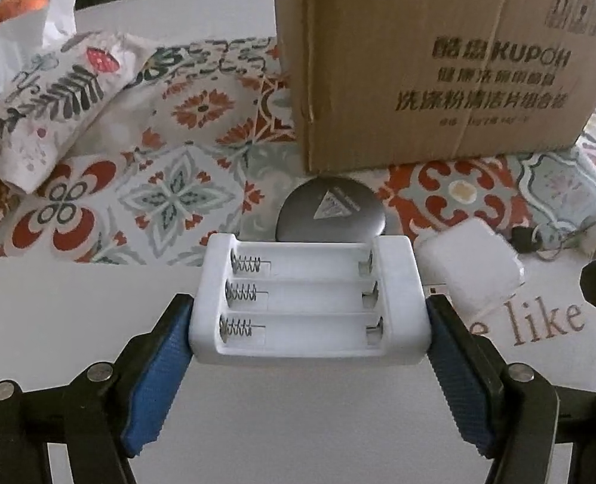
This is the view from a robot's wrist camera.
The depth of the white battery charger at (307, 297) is 120 mm.
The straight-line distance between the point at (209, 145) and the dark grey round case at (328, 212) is 121 mm.
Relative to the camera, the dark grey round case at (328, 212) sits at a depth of 179 mm.
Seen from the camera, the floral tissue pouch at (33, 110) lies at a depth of 212 mm.
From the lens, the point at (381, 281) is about 116 mm away.
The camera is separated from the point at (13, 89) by 210 mm.
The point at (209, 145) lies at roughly 253 mm from the camera.
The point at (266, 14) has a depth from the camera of 410 mm.
